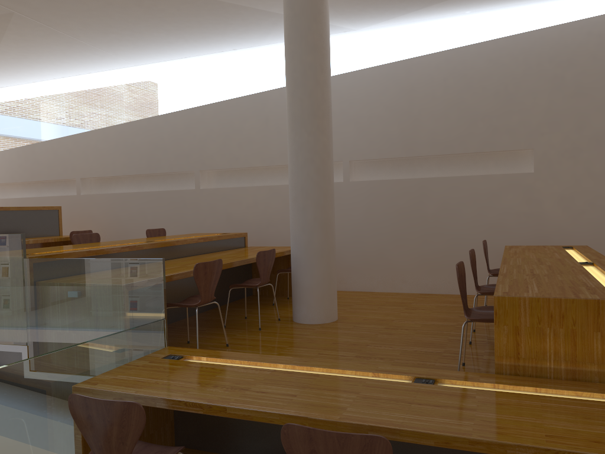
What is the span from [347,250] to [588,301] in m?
4.30

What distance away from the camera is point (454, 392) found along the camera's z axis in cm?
230

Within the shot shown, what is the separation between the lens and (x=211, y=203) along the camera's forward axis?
734 cm

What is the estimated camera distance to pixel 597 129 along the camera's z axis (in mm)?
5530

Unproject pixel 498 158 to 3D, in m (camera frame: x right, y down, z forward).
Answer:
(2.29, -0.80, 6.11)

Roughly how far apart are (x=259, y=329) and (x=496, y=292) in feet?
8.10

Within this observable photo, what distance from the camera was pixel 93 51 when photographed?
7152 mm

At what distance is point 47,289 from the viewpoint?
3514mm

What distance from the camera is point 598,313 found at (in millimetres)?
2366

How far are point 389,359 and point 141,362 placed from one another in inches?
65.2

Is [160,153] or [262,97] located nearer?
[262,97]

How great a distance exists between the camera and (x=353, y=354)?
3764mm

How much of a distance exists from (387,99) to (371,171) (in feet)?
2.99

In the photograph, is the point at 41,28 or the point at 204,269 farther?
the point at 41,28

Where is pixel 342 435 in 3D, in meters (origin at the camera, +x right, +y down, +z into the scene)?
(0.13, 0.68, 1.70)

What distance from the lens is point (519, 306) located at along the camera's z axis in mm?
2490

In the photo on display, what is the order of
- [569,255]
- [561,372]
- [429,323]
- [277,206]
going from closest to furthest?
1. [561,372]
2. [569,255]
3. [429,323]
4. [277,206]

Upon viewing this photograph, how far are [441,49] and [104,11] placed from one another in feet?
12.8

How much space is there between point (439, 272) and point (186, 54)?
448 cm

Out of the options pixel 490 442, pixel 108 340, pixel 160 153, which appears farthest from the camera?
pixel 160 153

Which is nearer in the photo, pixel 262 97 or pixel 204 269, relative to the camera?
pixel 204 269

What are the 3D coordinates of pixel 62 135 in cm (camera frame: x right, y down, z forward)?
(-387, -148, 847)

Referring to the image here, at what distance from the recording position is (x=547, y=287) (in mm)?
2707
